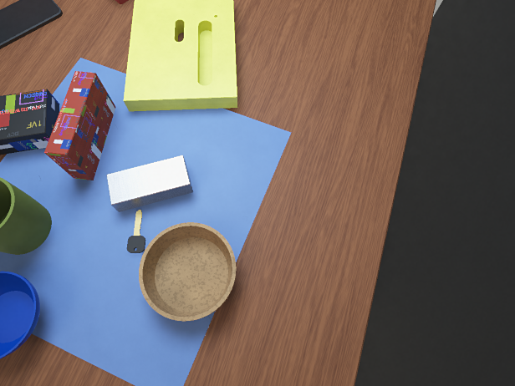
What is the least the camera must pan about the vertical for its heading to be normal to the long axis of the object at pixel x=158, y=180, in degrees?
17

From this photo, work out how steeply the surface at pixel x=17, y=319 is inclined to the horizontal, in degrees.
0

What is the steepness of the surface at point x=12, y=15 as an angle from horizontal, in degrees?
0

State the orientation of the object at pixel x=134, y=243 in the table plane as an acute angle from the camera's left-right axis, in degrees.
89

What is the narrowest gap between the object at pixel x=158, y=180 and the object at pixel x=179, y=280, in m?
0.05

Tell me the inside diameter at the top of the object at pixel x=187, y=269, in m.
0.10

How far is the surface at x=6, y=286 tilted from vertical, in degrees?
42

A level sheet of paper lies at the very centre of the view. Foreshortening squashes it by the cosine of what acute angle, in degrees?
21

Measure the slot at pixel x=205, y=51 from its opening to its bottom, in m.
0.02

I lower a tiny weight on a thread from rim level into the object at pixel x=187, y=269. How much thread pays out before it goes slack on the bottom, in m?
0.03

